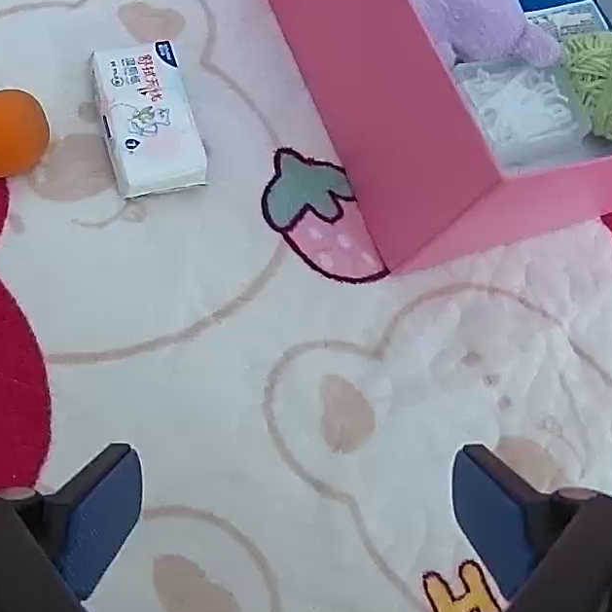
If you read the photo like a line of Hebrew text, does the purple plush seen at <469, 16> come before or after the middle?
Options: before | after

before

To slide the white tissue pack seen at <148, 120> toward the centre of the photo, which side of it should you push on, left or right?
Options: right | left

left

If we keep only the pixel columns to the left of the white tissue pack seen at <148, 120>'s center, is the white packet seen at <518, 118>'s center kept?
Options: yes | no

no

